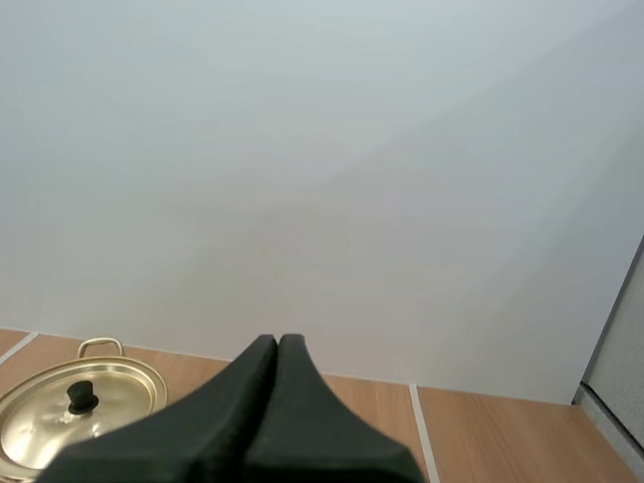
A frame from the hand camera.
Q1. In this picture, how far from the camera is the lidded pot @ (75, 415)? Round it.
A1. Approximately 16 inches

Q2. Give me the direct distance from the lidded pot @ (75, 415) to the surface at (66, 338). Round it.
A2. Approximately 11 inches

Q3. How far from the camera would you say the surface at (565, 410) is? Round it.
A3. Approximately 23 inches

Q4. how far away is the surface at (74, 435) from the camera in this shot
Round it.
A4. Approximately 15 inches

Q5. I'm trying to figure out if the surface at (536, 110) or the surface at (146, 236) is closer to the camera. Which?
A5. The surface at (536, 110)

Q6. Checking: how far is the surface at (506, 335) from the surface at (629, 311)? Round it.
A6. Approximately 6 inches

